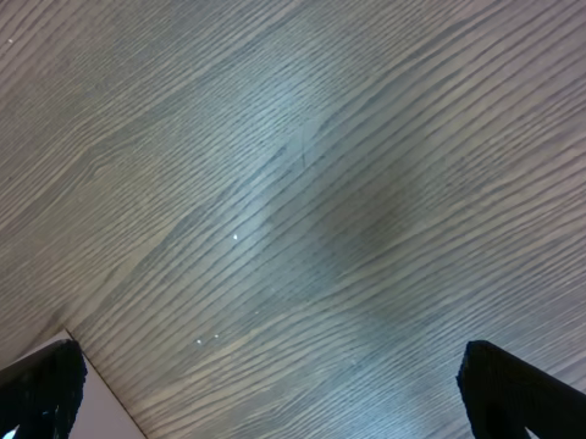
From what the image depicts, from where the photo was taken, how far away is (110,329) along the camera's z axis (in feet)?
1.220

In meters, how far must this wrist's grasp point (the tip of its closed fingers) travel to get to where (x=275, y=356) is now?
0.285

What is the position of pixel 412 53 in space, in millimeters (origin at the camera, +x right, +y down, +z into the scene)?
(95, -134, 324)

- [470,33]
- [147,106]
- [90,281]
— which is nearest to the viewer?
[470,33]

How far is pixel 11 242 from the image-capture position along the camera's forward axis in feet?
1.206

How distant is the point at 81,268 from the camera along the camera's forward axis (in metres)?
0.366

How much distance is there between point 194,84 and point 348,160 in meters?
0.148

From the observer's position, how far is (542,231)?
13.19 inches

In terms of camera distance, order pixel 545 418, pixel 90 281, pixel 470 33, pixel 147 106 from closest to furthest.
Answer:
pixel 545 418 < pixel 470 33 < pixel 147 106 < pixel 90 281

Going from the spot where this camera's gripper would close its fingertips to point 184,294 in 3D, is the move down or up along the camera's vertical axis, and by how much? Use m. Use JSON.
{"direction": "down", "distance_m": 0.035}

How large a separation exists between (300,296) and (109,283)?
7.18 inches

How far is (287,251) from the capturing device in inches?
13.83

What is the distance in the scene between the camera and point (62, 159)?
35.4 cm

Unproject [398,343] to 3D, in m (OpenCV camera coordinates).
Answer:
(0.092, 0.109, 0.355)

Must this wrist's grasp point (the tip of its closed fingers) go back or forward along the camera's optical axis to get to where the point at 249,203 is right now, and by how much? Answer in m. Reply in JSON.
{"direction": "forward", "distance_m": 0.253}

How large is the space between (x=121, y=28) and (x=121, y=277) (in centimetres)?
22.5

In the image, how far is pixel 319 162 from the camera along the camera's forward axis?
1.115 feet

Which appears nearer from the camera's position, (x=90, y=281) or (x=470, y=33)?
(x=470, y=33)

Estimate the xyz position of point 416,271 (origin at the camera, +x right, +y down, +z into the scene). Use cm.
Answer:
(10.5, 4.4, 34.6)

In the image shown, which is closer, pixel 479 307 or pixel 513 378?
pixel 513 378

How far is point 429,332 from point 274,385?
0.485ft

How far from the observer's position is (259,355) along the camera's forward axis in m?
0.365

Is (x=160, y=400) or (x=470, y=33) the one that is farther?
(x=160, y=400)

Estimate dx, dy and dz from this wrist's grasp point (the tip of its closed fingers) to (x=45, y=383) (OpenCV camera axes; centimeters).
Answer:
(-4.4, -0.1, -1.7)

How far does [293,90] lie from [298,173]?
7.0 centimetres

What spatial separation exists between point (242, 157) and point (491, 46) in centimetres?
21.8

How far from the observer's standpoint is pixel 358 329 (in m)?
0.356
